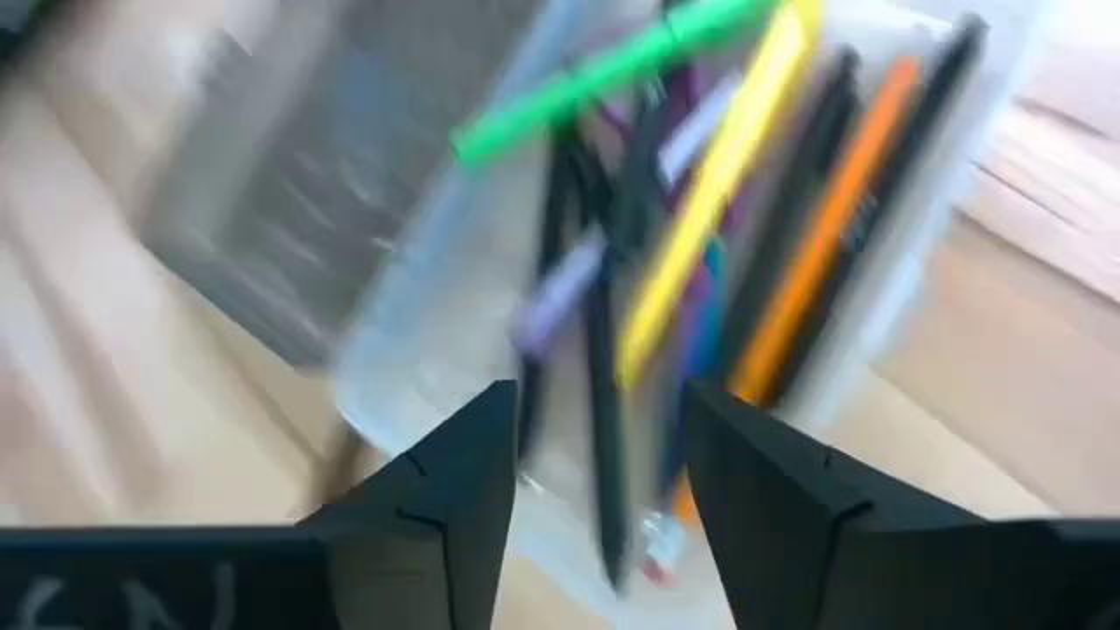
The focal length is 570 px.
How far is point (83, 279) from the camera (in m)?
0.303
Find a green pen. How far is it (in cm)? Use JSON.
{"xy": [611, 70], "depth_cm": 17.4}
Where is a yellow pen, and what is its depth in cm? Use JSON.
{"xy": [718, 193], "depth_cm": 17.3}
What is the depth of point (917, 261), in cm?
17.6
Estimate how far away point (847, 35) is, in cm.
19.3
